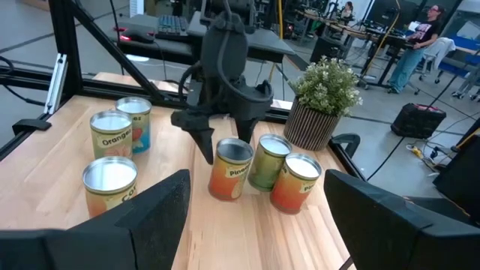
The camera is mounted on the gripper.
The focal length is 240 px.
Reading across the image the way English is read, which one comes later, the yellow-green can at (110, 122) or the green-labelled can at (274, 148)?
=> The green-labelled can.
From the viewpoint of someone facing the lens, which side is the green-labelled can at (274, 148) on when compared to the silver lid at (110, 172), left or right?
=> Left.
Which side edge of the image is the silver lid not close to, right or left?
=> Right.
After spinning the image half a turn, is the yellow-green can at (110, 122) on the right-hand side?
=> Yes.
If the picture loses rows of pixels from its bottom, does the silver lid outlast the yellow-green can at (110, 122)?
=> No.
